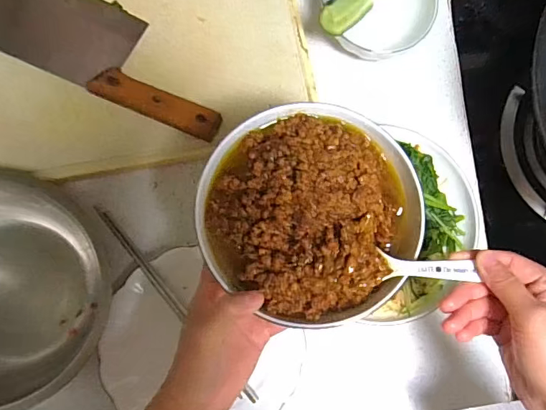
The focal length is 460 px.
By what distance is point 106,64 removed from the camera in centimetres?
50.4

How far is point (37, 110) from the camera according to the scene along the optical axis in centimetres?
50.4

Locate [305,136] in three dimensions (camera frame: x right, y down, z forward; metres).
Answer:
(0.026, -0.050, 0.349)

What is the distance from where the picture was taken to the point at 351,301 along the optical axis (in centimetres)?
33.6

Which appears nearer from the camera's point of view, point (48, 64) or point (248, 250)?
point (248, 250)

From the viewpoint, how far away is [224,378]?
13.25 inches

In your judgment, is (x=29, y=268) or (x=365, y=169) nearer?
(x=365, y=169)

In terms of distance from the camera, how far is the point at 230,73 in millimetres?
504

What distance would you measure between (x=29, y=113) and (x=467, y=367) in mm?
508

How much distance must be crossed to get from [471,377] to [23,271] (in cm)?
45.9

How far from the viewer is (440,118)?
1.686 feet

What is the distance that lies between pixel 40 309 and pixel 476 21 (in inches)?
22.61

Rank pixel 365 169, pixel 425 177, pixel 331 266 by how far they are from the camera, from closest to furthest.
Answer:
pixel 331 266, pixel 365 169, pixel 425 177

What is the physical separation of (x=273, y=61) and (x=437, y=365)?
1.198 feet

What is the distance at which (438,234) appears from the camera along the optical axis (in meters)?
0.46

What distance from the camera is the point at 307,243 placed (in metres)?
0.32

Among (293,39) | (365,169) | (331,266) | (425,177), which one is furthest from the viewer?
(293,39)

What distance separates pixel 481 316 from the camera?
28.8 centimetres

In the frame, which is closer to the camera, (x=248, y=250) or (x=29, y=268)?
(x=248, y=250)

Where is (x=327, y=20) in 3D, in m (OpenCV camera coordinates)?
(0.054, -0.171, 0.440)

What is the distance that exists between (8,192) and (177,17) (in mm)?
238

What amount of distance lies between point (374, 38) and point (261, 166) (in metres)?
0.26

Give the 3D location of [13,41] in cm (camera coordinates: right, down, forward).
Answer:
(-25.0, -16.0, 51.6)
